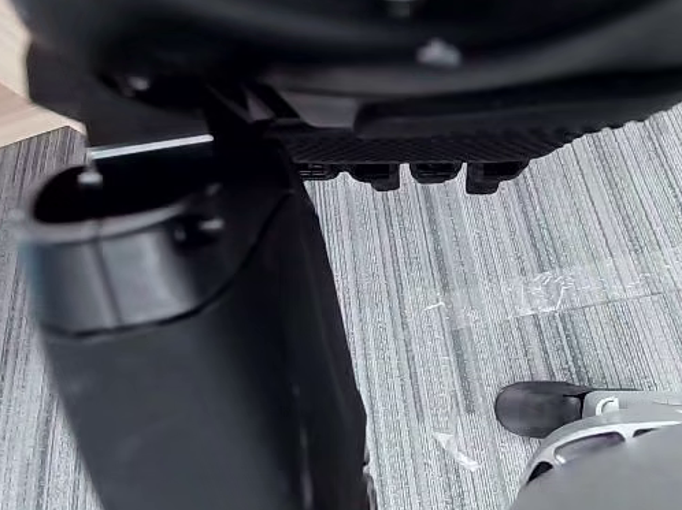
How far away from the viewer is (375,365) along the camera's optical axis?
0.585m

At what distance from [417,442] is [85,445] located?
55.5 centimetres

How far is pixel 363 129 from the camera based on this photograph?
6.5cm

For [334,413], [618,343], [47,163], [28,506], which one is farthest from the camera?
[47,163]

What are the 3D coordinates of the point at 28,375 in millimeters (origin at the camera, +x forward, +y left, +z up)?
(754, 537, -208)

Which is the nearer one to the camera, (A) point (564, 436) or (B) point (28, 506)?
(A) point (564, 436)

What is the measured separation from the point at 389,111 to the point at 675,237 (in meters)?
0.624

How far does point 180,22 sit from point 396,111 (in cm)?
3.0

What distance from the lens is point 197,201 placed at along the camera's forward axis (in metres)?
0.044

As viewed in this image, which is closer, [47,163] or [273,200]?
[273,200]

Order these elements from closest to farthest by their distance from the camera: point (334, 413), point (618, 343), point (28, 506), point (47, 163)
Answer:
1. point (334, 413)
2. point (618, 343)
3. point (28, 506)
4. point (47, 163)

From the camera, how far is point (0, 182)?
929mm

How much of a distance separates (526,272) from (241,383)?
573 millimetres

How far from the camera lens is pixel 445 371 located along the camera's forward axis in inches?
21.91

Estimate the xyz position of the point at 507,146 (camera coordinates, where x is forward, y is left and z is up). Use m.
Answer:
(0.080, -0.033, 0.022)

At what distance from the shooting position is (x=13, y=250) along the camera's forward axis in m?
0.855

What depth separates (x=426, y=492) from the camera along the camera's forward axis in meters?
0.521

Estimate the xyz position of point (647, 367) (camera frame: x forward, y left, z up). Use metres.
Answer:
(0.486, -0.383, -0.141)

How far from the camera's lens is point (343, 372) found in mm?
73

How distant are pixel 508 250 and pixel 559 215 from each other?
0.284ft

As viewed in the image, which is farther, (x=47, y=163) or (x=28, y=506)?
(x=47, y=163)

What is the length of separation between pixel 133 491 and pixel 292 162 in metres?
0.055

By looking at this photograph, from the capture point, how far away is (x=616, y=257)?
52.5 cm
